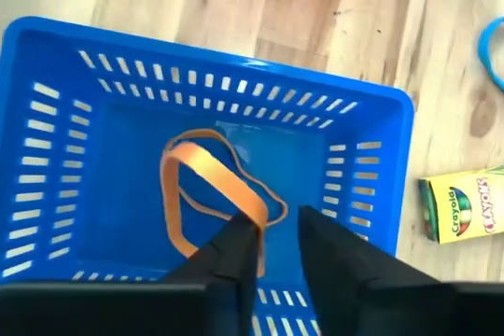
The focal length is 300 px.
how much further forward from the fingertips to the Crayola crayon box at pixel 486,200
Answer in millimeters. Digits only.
65
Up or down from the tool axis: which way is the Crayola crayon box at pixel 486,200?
down
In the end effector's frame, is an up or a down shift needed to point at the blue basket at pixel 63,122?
up
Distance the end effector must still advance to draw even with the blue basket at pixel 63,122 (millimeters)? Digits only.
33
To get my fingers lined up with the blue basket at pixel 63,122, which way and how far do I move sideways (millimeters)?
left by 92
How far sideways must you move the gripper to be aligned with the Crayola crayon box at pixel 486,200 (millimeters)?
right by 130
